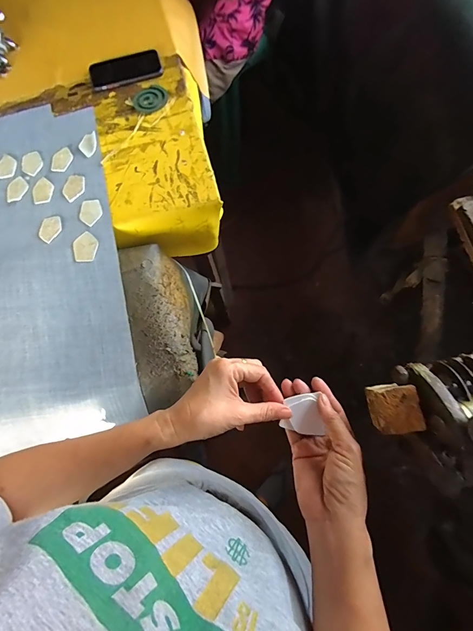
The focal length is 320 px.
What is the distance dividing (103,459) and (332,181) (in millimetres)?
1304

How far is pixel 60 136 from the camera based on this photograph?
2.081 ft

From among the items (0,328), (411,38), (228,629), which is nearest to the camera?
(228,629)

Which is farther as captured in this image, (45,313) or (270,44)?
(270,44)

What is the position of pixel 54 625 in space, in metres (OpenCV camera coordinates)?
(-0.096, 0.163, 0.168)

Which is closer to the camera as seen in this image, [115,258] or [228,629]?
[228,629]

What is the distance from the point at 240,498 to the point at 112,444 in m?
0.171

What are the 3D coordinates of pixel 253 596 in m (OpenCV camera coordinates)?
(0.012, 0.205, 0.234)

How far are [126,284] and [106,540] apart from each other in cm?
38.1

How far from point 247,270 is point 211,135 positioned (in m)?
0.548

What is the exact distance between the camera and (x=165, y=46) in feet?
2.405

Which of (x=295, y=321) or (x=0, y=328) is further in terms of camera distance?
(x=295, y=321)

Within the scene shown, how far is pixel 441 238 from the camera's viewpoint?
0.784 metres

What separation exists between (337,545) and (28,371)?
46.5 cm

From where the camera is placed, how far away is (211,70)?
109.3 centimetres

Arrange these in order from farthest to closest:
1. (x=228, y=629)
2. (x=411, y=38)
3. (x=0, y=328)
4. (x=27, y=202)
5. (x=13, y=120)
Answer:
(x=411, y=38) > (x=13, y=120) > (x=27, y=202) > (x=0, y=328) > (x=228, y=629)

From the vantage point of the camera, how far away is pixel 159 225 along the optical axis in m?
0.579

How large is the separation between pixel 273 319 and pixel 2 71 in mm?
1137

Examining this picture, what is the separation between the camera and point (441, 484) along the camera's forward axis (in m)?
0.264

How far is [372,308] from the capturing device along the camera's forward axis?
1.357 metres

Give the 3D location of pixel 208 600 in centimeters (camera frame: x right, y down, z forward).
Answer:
(-1.9, 19.6, 22.0)

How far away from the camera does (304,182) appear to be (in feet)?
4.357

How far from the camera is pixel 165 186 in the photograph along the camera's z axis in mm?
581
